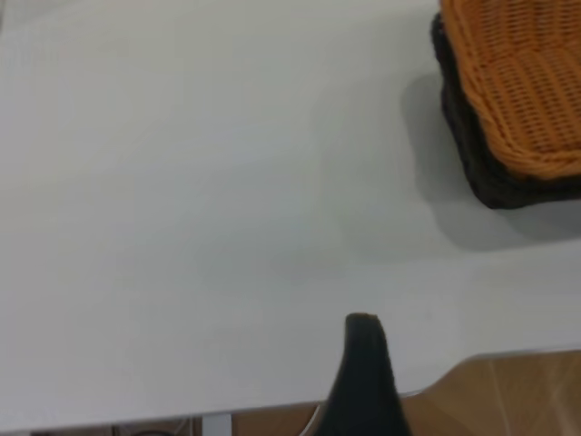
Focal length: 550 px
Prompt: Which is nearest the camera out of the spot at pixel (182, 54) and the spot at pixel (536, 211)? Tell me briefly.
Response: The closer one is the spot at pixel (536, 211).

Prompt: Tell me the distance from the viewpoint to the spot at pixel (528, 391). Round it. Tell me briefly.
Response: The camera is 57 inches from the spot at pixel (528, 391).

Prompt: Tell me the distance from the camera to the spot at pixel (551, 150). Round it. Tell me briefly.
Response: I'd estimate 19 inches.

Prompt: Report the depth value at the spot at pixel (262, 266). Round it. Tell me briefly.
Response: 20 inches.

Prompt: For this image, is the spot at pixel (567, 272) less than 8 inches away from the camera?
Response: No

Prompt: For this image, determine the depth of the spot at pixel (67, 344). Round it. Tell me briefly.
Response: 19 inches, roughly.

Prompt: Can you estimate how far the spot at pixel (182, 54) is from the spot at pixel (536, 211)? Round it. Tell me briefly.
Response: Roughly 16 inches.

